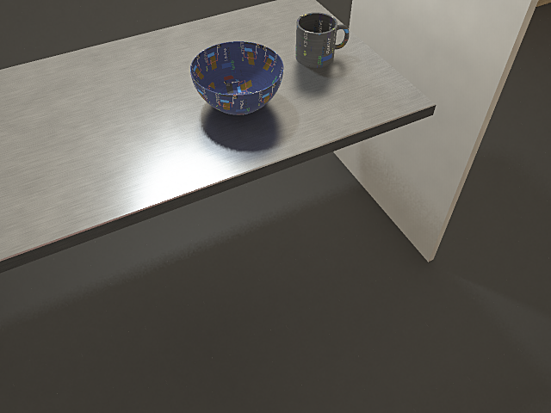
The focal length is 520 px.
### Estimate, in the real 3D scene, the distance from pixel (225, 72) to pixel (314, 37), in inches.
about 7.9 inches

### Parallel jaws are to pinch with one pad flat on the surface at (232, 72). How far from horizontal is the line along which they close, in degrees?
about 39 deg

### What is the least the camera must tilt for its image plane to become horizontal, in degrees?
about 41 deg

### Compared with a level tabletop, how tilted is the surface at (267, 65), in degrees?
about 66 deg

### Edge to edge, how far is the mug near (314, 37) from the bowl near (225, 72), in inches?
about 3.9 inches

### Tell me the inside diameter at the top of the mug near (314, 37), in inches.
about 3.1 inches

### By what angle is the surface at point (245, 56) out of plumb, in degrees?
about 20 deg

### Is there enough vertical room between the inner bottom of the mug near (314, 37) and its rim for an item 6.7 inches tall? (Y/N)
N

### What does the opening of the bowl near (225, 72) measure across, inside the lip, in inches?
about 6.9 inches

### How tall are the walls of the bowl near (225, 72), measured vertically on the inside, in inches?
about 3.3 inches

